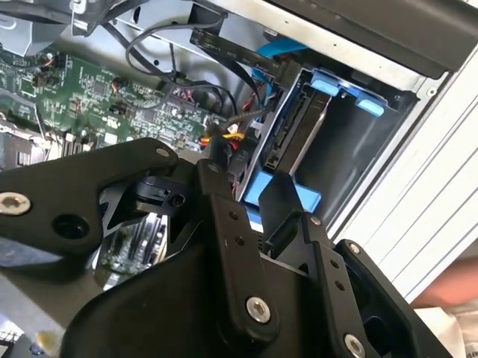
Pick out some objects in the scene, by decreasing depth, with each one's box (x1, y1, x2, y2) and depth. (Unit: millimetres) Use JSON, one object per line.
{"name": "green circuit board", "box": [0, 48, 224, 151], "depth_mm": 321}
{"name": "black cable", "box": [210, 90, 224, 113], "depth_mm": 315}
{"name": "black cable", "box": [0, 11, 62, 25], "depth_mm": 214}
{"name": "black cable", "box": [223, 106, 271, 129], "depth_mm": 208}
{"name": "blue flat cable", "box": [252, 39, 308, 98], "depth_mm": 167}

